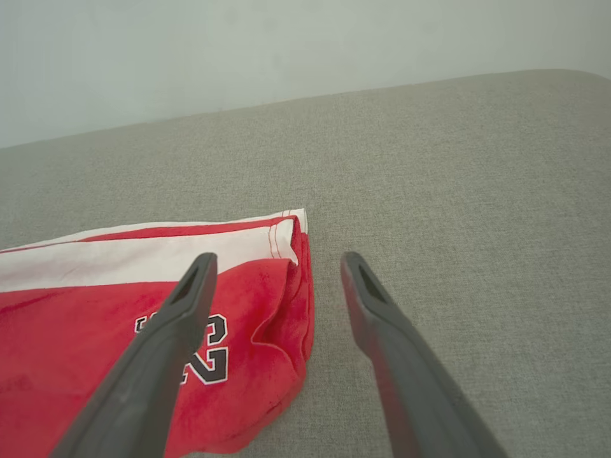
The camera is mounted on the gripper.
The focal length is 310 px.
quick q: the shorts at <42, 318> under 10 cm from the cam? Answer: No
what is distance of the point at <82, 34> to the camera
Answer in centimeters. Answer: 45.8 cm
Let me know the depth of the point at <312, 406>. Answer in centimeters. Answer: 16.6 cm
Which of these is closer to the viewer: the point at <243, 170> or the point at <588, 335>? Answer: The point at <588, 335>
